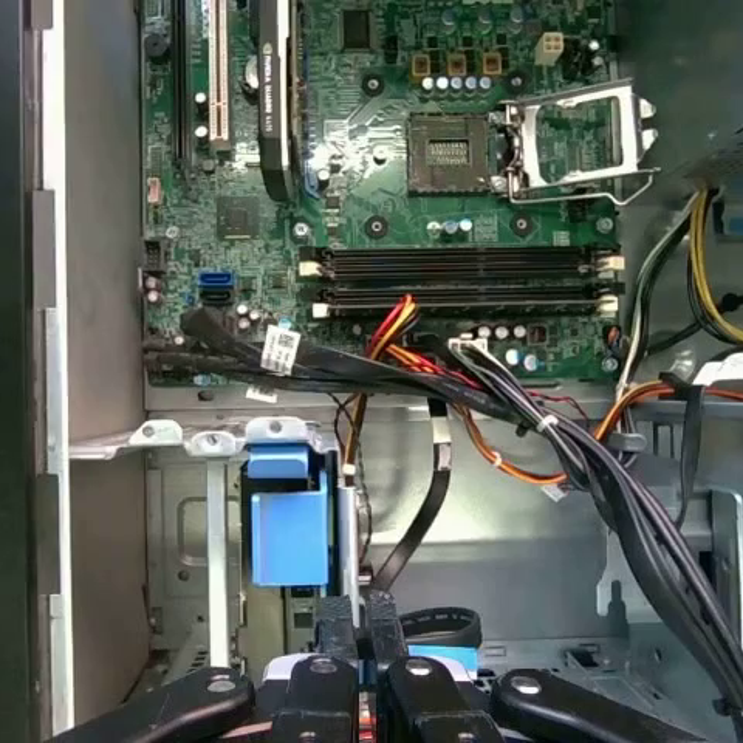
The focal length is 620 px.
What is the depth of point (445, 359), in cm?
26.8
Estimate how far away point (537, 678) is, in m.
0.11
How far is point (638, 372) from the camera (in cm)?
32.2
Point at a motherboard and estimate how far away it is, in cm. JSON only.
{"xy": [333, 150], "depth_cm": 31.7}
